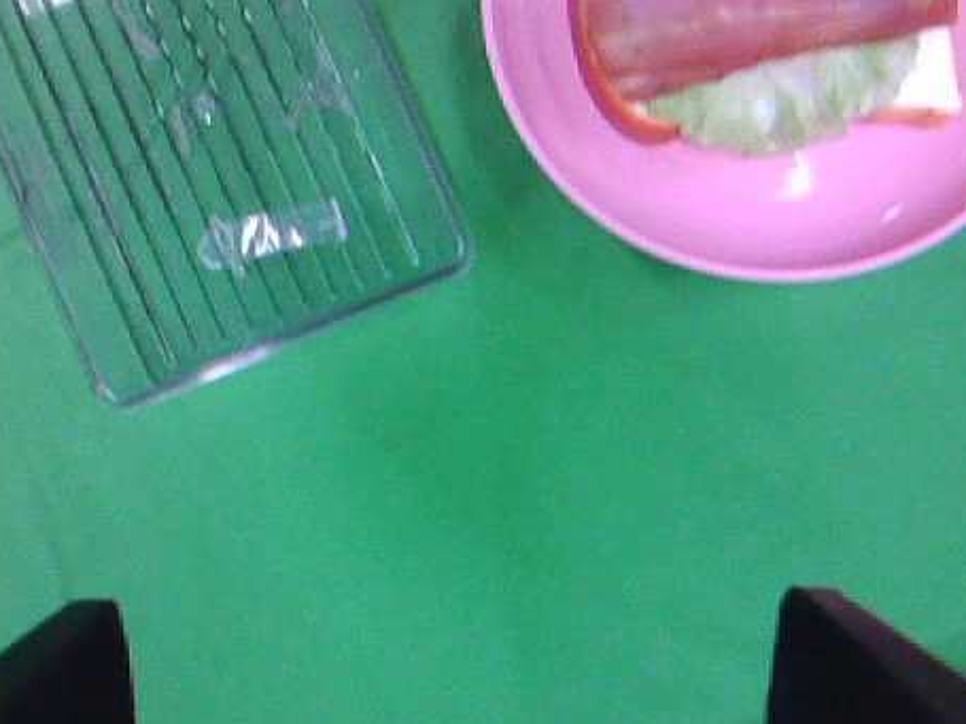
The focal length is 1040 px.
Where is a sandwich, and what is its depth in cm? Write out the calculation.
Pixel: (742, 41)
Edges: (574, 42), (952, 42)
Apparent size = 952 - 574 = 378 px
Real size ≈ 13.4 cm
Depth = focal length · real size / apparent size = 1040 · 13.4 / 378 = 36.9 cm
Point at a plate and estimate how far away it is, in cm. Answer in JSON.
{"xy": [841, 207], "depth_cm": 39.3}
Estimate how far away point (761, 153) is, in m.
0.38
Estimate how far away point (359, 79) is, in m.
0.40
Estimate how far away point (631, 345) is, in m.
0.40
